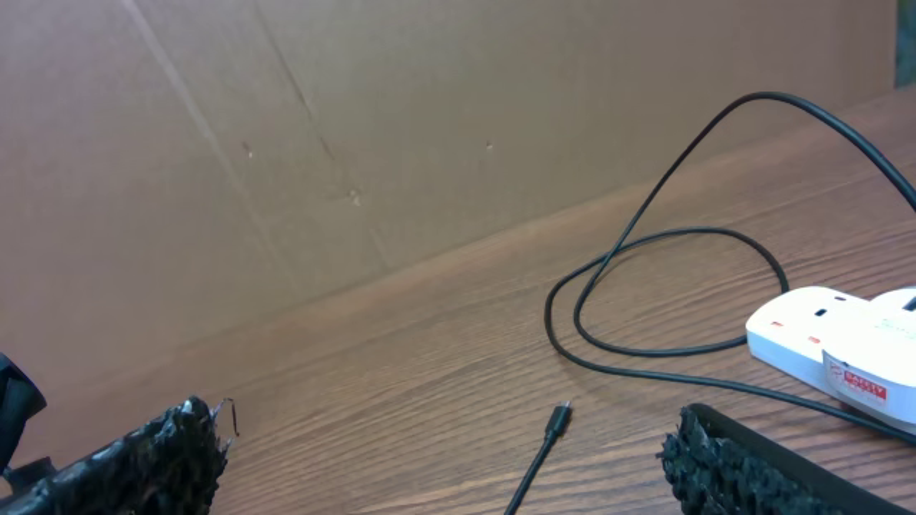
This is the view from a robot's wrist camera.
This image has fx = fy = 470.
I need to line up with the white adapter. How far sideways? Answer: The side-to-side move that centers the gripper on the white adapter is 0.205 m to the right.
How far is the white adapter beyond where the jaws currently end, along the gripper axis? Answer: Depth-wise, along the approach, the white adapter lies in front of the fingers by 0.137 m.
